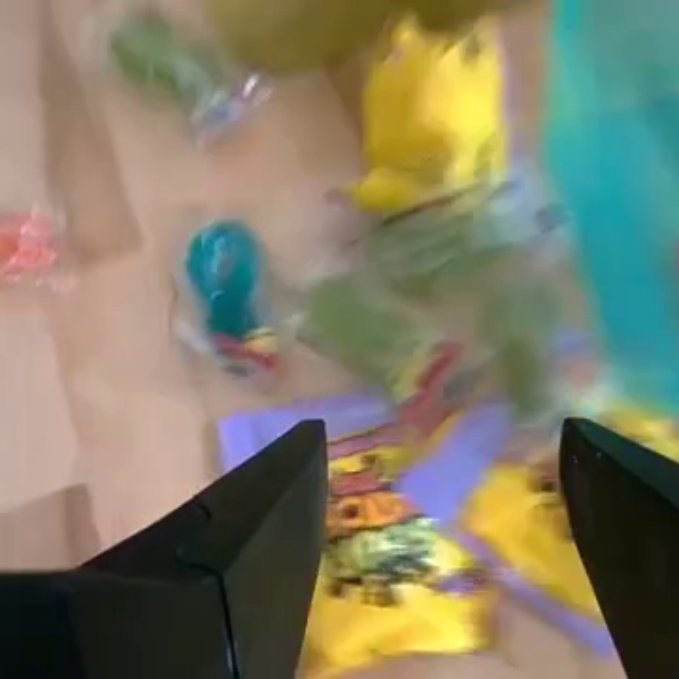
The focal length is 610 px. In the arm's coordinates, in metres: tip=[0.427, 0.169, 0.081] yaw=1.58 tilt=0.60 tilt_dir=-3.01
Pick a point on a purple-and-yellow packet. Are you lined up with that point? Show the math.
Purple-and-yellow packet: at (393, 498)
Spot straight below the gripper: (451, 461)
Error right in the image ≈ -0.018 m
Error up in the image ≈ -0.012 m
Image right, in the arm's axes = (cos(yaw), sin(yaw)) = (cos(1.58), sin(1.58)) = (-0.009, 1.000)
Image up, in the arm's axes = (-sin(yaw), cos(yaw)) = (-1.000, -0.009)
Move = error right × image right + error up × image up = -0.018 × (-0.009, 1.000) + (-0.012) × (-1.000, -0.009) = (0.012, -0.018) m
Goal = tip + move = (0.427, 0.169) + (0.012, -0.018) = (0.439, 0.151) m
Length of the move = √(0.012² + (-0.018)²) = 0.022 m
Lined up (within 0.02 m)? 0.022 ≥ 0.02, so no
